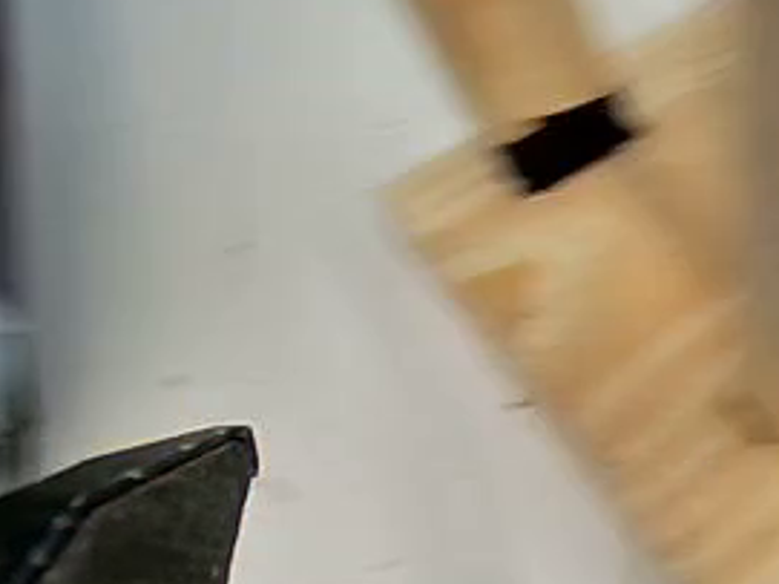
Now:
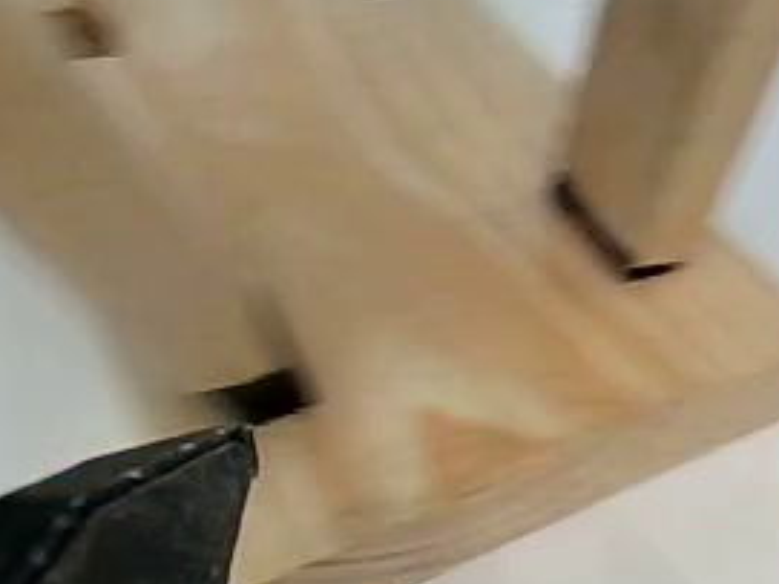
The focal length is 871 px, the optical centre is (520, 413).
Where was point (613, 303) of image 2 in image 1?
moved
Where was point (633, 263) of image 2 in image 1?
moved
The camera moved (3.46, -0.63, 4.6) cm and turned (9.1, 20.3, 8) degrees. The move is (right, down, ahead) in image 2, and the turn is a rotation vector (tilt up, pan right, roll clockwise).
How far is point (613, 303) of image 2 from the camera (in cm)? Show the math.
In image 1: it moved, so can't triangulate
Depth by eye ≈ 20.1 cm
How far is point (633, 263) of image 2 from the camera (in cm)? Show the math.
In image 1: it moved, so can't triangulate
Depth by eye ≈ 20.3 cm
